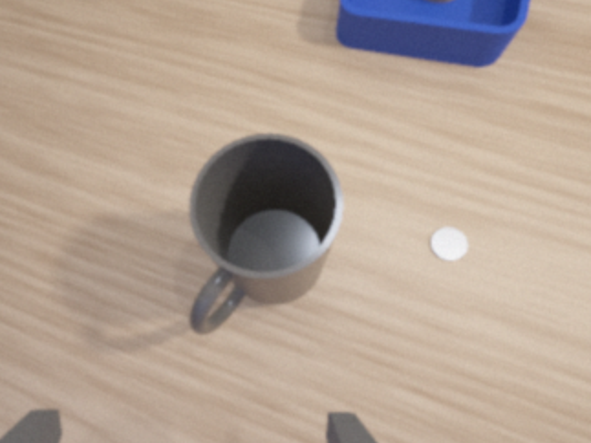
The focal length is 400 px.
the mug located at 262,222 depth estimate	30 cm
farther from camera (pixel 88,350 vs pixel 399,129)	pixel 399,129
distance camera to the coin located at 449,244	30 cm
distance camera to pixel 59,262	29 cm
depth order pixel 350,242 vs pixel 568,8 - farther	pixel 568,8
